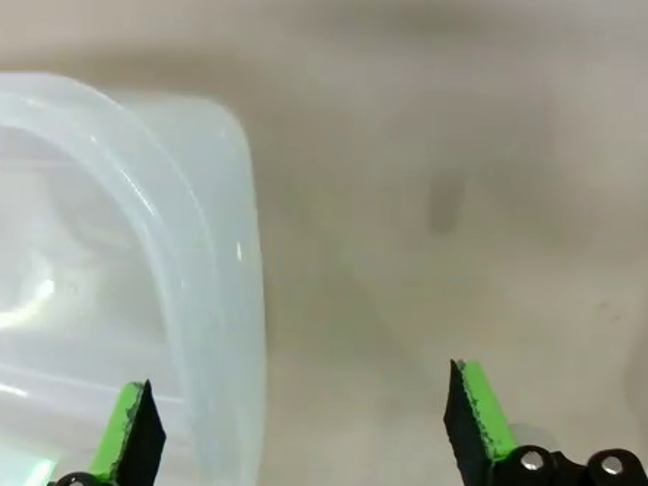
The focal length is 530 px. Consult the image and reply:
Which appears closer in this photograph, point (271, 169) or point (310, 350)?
point (271, 169)

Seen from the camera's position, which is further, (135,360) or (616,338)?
(135,360)

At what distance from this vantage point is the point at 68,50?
0.587ft

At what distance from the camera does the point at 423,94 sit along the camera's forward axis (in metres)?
0.166

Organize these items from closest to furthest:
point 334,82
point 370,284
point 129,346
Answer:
point 334,82, point 370,284, point 129,346

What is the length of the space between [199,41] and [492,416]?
147 millimetres

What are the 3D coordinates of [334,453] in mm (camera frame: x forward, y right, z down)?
(236, 6, 98)

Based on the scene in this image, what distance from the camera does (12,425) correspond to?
0.279m

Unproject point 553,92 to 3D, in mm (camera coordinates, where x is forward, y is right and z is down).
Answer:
(157, 75, -49)

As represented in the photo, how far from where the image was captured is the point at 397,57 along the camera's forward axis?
0.163 m

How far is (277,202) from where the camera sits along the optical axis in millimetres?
190

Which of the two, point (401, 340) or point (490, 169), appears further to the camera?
point (401, 340)

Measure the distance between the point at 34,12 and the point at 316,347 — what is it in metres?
0.177

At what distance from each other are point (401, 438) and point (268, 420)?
0.201 ft

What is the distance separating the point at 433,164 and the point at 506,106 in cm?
3.2

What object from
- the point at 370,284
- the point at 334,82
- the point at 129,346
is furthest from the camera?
the point at 129,346

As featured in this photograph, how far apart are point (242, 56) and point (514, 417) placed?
18.0 cm

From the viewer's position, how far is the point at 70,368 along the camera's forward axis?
0.245 meters

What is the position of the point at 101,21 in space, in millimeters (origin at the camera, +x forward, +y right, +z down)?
(172, -80, -82)

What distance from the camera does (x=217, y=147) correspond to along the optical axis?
0.180 meters

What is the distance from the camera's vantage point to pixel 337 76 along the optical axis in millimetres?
169

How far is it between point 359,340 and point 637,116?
0.133 metres

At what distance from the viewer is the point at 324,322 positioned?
20.7 centimetres
